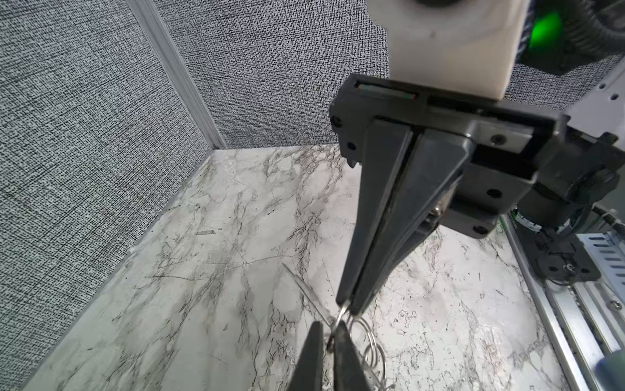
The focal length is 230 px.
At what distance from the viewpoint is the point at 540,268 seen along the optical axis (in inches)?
11.56

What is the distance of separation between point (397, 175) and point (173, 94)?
28.79 inches

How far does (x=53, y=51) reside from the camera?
1.422 ft

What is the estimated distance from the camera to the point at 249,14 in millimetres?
532

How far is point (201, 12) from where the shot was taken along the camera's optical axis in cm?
55.3

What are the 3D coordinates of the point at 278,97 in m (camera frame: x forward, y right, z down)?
(0.646, -0.091, -0.251)

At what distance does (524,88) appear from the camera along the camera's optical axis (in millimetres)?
503

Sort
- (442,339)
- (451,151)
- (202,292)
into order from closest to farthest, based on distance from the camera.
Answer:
(451,151) < (442,339) < (202,292)

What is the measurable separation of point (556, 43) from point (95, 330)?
63.8cm

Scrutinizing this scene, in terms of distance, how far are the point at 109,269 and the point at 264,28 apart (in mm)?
589

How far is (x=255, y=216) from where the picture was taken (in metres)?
0.492

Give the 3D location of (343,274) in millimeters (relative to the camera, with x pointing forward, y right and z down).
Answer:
(97, 14, 32)

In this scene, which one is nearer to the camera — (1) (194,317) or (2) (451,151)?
(2) (451,151)

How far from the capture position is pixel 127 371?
33.5 centimetres

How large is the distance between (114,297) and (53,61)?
0.399 meters

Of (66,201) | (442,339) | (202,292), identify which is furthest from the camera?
(66,201)

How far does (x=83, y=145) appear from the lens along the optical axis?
1.543ft

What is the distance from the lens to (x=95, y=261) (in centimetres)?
47.4

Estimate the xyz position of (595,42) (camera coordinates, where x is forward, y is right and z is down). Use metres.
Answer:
(0.120, 0.157, -0.080)

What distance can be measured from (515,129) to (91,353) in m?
0.565

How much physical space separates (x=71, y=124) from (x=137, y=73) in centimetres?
18.4

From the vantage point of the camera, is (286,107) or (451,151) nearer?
(451,151)

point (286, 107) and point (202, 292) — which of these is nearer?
point (202, 292)
